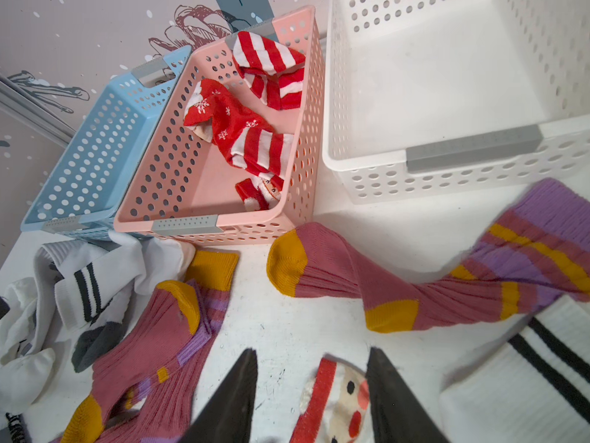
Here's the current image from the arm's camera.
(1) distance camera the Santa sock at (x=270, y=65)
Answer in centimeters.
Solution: 33
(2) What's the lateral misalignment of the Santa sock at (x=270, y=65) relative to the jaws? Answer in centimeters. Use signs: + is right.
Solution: -6
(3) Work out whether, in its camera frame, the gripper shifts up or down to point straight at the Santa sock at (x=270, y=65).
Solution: up
